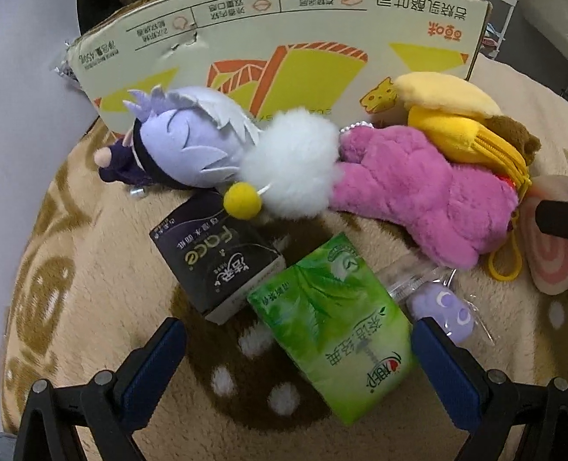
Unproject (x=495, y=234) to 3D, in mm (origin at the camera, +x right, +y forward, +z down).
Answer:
(115, 113, 1)

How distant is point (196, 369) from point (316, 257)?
0.295 ft

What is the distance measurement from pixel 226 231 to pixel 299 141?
0.057 m

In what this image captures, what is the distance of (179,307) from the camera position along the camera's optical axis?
0.469 feet

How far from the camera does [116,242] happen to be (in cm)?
16.8

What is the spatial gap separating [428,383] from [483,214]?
0.096 meters

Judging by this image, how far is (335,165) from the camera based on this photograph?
0.415 feet

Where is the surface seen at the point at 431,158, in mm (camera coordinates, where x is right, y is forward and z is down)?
(77, 122, -39)

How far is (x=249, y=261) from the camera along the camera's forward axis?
12.5cm

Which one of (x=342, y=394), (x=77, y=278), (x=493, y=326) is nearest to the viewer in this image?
(x=342, y=394)

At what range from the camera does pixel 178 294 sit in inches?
5.77

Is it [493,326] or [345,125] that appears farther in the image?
[345,125]

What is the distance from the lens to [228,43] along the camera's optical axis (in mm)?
110

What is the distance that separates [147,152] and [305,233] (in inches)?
3.76

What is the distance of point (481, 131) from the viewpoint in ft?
0.322

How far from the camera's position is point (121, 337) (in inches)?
5.41

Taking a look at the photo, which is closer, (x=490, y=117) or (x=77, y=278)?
(x=490, y=117)

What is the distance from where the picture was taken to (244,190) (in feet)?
0.388

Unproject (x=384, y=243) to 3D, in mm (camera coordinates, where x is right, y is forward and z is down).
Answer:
(58, 148, 8)

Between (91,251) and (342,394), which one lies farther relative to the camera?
(91,251)

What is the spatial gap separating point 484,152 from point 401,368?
0.366ft

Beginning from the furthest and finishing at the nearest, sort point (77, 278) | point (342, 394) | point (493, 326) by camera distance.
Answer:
point (77, 278) > point (493, 326) > point (342, 394)

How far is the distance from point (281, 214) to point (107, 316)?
13.4 cm
